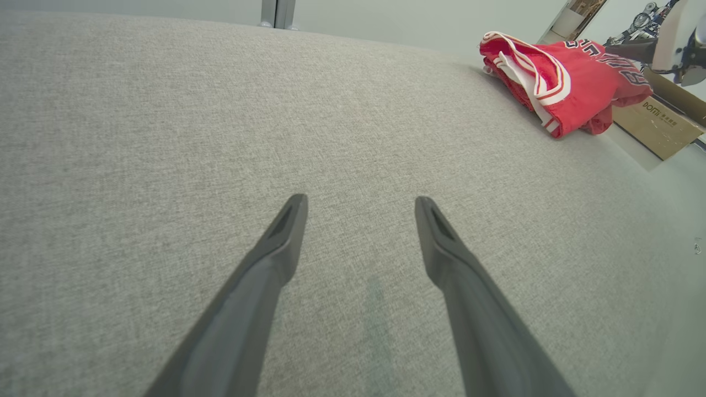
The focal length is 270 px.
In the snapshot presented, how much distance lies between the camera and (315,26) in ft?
2.19

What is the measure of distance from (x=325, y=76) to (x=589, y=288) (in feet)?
0.90

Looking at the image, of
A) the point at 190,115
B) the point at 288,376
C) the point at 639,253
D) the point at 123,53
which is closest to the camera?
the point at 288,376

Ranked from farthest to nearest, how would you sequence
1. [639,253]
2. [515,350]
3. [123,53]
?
[639,253] > [123,53] > [515,350]

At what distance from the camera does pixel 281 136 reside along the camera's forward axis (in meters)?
0.18

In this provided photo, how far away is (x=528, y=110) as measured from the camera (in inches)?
14.50

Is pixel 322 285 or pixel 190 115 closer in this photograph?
pixel 322 285

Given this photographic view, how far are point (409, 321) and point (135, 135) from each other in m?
0.17

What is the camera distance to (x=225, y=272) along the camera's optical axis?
11.5 cm

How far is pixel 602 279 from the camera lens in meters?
0.20

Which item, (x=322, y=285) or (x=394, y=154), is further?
(x=394, y=154)

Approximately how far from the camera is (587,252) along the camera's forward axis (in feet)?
0.70

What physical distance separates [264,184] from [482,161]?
185 mm

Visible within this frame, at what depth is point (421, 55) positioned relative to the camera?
1.275 feet

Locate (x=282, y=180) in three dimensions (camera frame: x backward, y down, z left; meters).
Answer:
(-0.154, -0.005, 0.041)

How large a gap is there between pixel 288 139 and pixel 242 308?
0.13 m

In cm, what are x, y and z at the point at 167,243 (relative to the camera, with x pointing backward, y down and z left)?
(-11.5, 2.4, 8.1)

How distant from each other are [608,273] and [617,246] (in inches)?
1.91

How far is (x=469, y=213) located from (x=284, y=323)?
140 millimetres

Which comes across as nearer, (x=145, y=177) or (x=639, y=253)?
(x=145, y=177)

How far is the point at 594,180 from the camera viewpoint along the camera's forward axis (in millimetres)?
303

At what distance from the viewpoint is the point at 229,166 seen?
5.85 inches

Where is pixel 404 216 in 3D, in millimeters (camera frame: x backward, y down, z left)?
(-166, 17, -31)
